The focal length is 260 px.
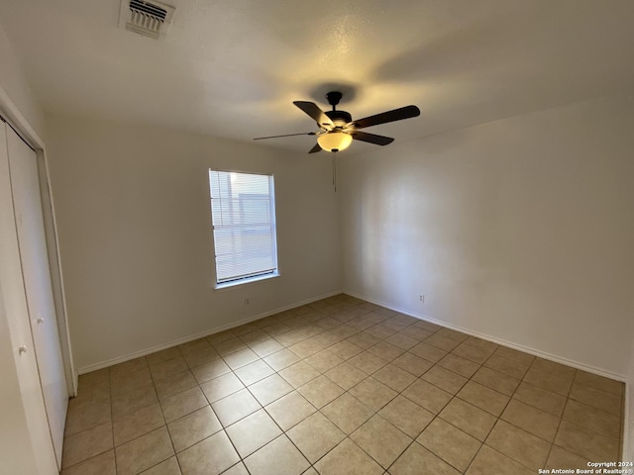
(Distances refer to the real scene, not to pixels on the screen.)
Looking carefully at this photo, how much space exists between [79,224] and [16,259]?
1.38m

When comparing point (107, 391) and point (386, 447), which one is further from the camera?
point (107, 391)

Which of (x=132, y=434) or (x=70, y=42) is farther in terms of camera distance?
(x=132, y=434)

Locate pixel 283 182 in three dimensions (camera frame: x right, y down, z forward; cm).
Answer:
(-50, -83, 386)

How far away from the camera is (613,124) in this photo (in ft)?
7.18

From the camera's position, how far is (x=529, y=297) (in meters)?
2.73

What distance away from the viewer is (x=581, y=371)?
96.0 inches

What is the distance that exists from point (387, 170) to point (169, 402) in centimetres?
372

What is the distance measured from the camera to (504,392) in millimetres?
2207

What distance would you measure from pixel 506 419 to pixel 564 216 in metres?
1.91

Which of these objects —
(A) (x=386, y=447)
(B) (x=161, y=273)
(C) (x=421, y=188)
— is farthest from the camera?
(C) (x=421, y=188)

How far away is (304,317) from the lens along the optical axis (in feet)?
12.5

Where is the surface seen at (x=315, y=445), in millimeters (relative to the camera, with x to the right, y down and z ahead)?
(-10, 1412, 1738)

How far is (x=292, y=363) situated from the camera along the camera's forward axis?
8.77 ft

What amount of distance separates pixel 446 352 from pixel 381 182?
7.98 ft

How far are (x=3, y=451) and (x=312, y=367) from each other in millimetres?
2055

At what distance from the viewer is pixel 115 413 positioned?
2.05 m

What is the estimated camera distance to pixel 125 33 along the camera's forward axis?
1337mm

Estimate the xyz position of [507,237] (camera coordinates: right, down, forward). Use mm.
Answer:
(2091, -5, 2814)

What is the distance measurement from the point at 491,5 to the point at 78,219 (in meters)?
3.47

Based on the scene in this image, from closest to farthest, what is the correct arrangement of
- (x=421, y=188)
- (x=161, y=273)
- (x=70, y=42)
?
(x=70, y=42)
(x=161, y=273)
(x=421, y=188)

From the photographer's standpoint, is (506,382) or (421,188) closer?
(506,382)

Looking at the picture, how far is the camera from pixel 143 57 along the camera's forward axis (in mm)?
1553
